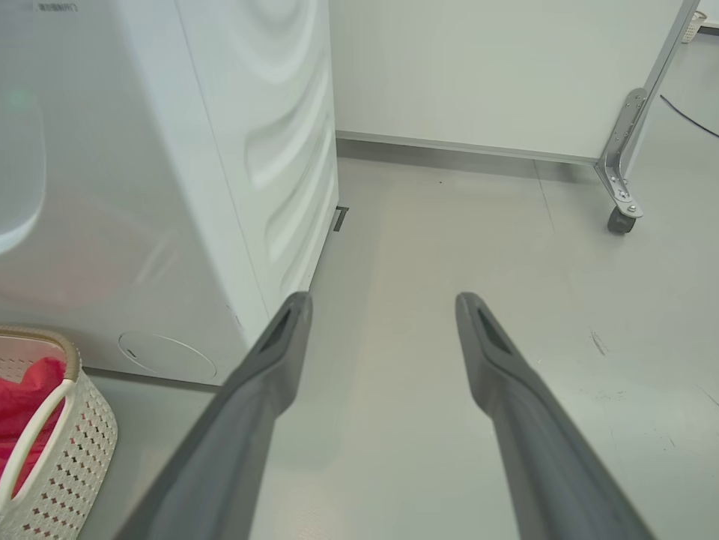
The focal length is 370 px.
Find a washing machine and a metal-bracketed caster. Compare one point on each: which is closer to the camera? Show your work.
Washing machine: at (114, 181), depth ≈ 25.2 cm
Metal-bracketed caster: at (626, 212), depth ≈ 70.5 cm
Comparison: 25.2 < 70.5
Closer to the camera: washing machine
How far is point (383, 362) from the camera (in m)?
0.538
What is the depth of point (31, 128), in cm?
24.5
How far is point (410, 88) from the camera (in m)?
0.765
